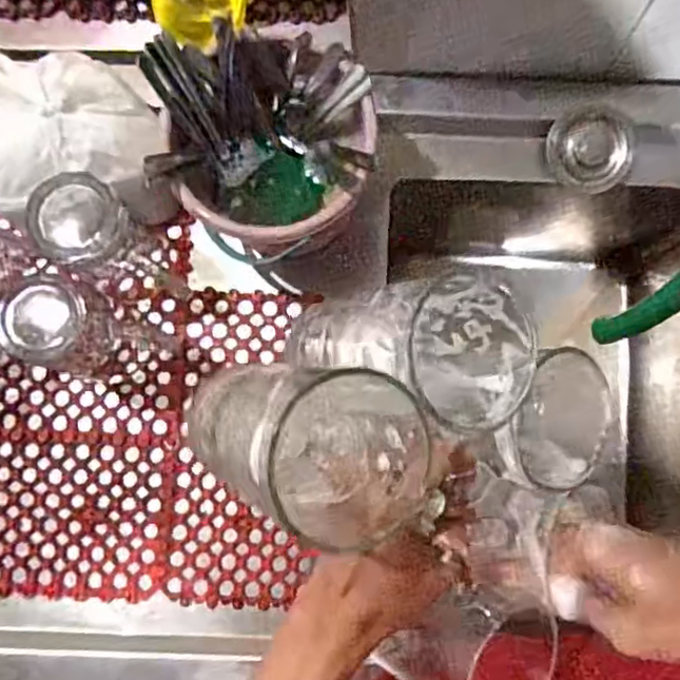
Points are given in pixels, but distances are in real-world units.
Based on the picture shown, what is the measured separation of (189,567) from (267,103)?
0.427m

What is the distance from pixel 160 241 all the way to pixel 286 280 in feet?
0.431

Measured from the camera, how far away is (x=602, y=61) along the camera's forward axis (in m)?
0.636

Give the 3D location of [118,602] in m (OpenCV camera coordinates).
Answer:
(-0.207, 0.247, 0.638)

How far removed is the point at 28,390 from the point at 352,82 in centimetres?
42.5

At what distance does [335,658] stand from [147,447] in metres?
0.348

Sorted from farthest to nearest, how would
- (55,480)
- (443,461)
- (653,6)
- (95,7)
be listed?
(95,7) > (55,480) > (653,6) > (443,461)

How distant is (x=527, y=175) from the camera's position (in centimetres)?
68.9

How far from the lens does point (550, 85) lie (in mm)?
669

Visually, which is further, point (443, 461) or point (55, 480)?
point (55, 480)

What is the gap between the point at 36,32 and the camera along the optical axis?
727 mm

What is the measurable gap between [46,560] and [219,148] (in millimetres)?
418

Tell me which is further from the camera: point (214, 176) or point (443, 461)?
point (214, 176)

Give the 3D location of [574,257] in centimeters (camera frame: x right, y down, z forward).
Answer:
(34.3, -12.0, 98.1)

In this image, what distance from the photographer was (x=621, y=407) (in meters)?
0.925

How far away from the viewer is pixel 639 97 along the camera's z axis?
635mm

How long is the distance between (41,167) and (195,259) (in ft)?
0.518

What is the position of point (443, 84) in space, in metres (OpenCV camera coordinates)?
(0.106, -0.261, 0.699)

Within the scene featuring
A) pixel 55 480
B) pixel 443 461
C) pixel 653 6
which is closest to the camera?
pixel 443 461

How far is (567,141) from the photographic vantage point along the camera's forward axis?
67.2cm

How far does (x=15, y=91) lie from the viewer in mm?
582

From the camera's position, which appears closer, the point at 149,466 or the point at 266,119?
the point at 266,119

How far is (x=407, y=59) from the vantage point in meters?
0.689
